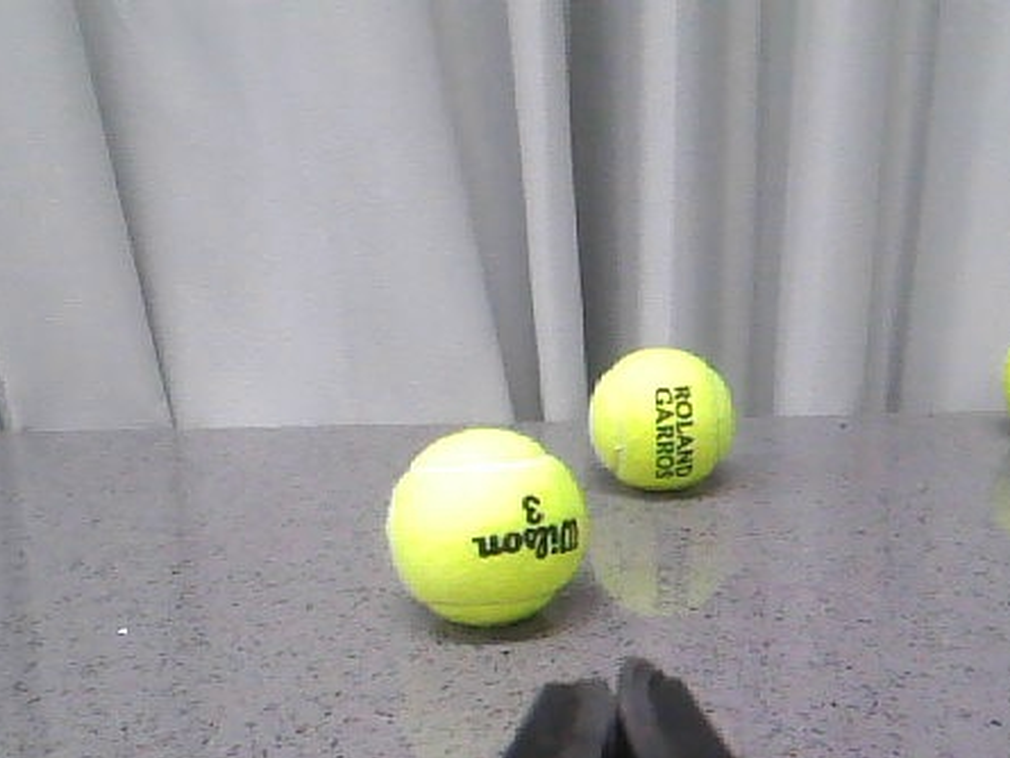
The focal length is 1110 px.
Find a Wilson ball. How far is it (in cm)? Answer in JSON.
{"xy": [484, 511], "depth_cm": 36.2}
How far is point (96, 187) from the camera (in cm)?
60.9
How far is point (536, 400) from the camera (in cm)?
68.1
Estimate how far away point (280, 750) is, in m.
0.320
